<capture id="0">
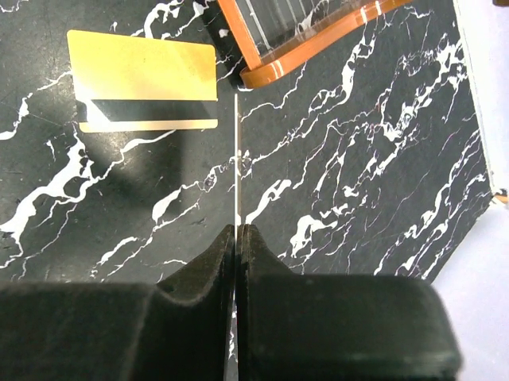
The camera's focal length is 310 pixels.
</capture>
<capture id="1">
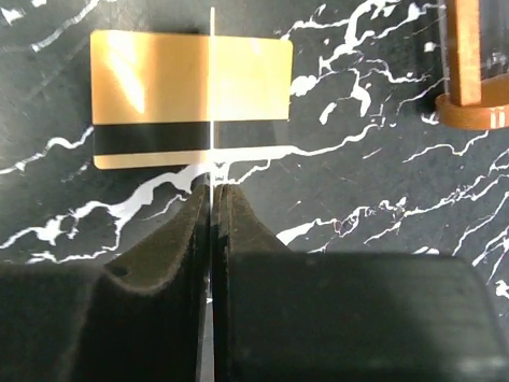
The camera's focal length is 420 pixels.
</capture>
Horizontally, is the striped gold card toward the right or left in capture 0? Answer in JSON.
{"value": "left"}
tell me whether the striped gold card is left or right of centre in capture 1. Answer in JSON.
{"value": "left"}
